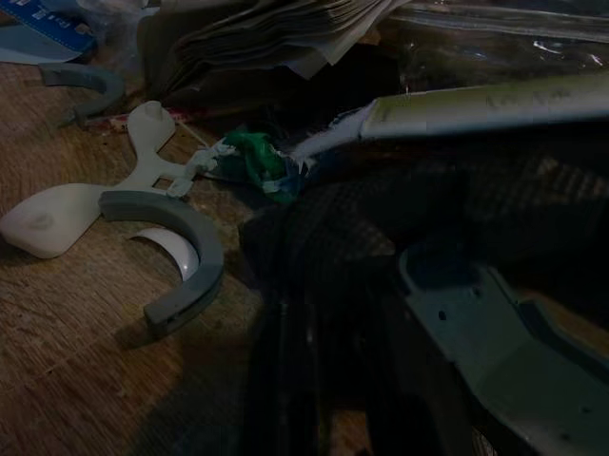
- measured distance the green wrapper at column 251, row 161 to point column 542, row 187: 10 centimetres
- measured distance point column 535, row 300 to point column 327, row 225: 8 centimetres
- measured distance point column 145, row 193 to point column 197, row 142: 5 centimetres
- measured distance point column 186, row 124 to point column 197, row 407: 16 centimetres
- camera depth of point column 197, row 142: 21 centimetres
- the green wrapper at column 251, row 161 depth from viewpoint: 16 centimetres
- more distant of point column 535, row 300 / point column 542, row 187: Point column 535, row 300
- depth order point column 145, row 193 vs point column 186, row 124 - farther: Point column 186, row 124
